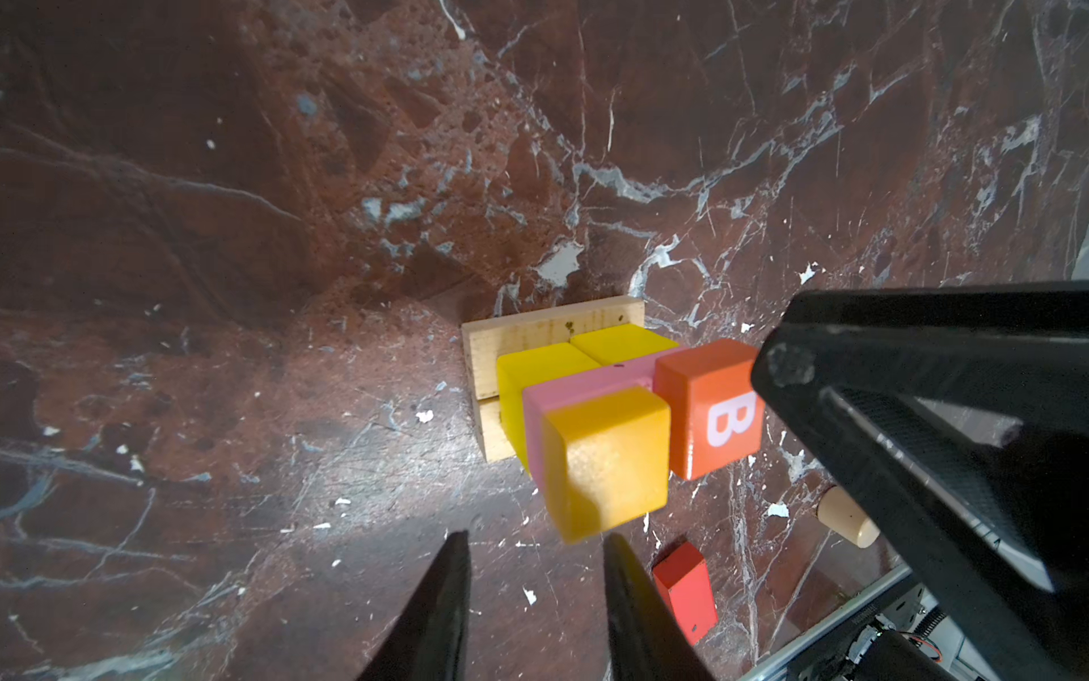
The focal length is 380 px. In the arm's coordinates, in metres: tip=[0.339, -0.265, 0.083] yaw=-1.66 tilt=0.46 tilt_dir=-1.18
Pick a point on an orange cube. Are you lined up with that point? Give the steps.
Orange cube: at (607, 459)
Spot straight below the gripper: (471, 433)
Offset right in the picture ≈ 0.016 m
Offset up in the picture ≈ 0.024 m (measured in the arm's xy plane; from this camera angle, the point appears below the landing spot)
Picture right, in the arm's axes = (cos(yaw), sin(yaw)) = (cos(-1.66), sin(-1.66)) = (-0.089, -0.996)
Picture up, in the arm's axes = (-sin(yaw), cos(yaw)) = (0.996, -0.089)
Move = offset right × picture right + offset up × picture up = 0.016 × (-0.089, -0.996) + 0.024 × (0.996, -0.089) = (0.022, -0.018) m
New position = tip + move = (0.339, -0.265) + (0.022, -0.018) = (0.361, -0.283) m
Distance to move = √(0.022² + (-0.018)²) = 0.028 m
Lined up (within 0.02 m)? 0.028 ≥ 0.02, so no
